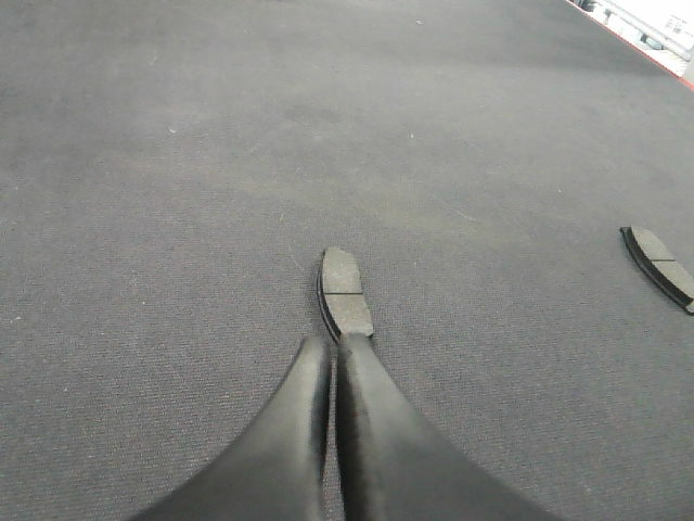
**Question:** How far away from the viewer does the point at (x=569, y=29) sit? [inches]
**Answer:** 43.5 in

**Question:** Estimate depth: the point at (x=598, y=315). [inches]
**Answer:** 18.6 in

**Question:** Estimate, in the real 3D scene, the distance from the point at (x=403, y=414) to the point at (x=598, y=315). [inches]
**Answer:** 17.7 in

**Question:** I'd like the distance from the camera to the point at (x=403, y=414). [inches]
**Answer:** 3.3 in

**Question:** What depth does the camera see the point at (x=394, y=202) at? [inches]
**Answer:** 21.5 in

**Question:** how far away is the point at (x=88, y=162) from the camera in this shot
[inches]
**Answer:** 20.0 in

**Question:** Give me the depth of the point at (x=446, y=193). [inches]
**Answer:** 22.6 in

